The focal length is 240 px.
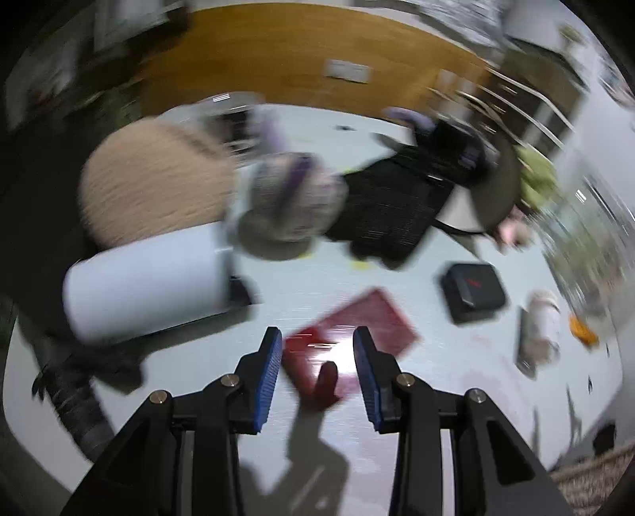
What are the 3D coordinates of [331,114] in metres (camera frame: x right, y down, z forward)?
(0.037, -0.345, 0.456)

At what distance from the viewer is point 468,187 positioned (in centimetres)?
29.6

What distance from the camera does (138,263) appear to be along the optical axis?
0.120 m

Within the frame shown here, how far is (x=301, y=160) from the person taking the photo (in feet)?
0.615

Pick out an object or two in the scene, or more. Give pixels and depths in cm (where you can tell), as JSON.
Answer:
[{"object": "white tumbler", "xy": [143, 282], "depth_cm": 12.0}, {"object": "small black case", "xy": [474, 286], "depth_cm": 20.5}, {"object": "tan fluffy pouch", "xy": [155, 187], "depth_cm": 15.1}, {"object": "black glove", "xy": [393, 206], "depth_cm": 24.6}, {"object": "pale table", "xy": [357, 290], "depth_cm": 21.4}, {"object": "red packet", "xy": [373, 318]}]

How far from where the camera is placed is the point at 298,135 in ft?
1.219

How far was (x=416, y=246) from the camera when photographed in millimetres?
230

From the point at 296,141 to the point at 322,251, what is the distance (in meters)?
0.232

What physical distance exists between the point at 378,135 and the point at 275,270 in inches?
14.85

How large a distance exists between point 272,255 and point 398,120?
36.7 centimetres

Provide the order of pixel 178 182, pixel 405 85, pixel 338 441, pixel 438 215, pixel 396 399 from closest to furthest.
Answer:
pixel 396 399, pixel 338 441, pixel 178 182, pixel 438 215, pixel 405 85

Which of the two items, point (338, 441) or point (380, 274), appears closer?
point (338, 441)

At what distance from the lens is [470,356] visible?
0.187m

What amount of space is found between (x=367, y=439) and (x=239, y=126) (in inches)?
13.92

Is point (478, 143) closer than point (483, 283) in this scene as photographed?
No

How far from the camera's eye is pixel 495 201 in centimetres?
24.2

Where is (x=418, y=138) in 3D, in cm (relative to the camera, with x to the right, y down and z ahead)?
(17.4, -22.5, 34.0)

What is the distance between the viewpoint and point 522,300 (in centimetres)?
23.5
